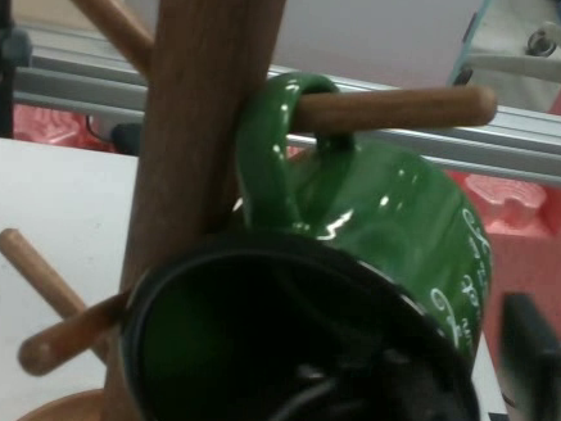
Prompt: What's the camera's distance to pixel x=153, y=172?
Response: 203 mm

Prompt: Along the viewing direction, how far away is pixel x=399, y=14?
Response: 988 mm

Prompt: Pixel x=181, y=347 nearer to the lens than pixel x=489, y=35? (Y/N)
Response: Y

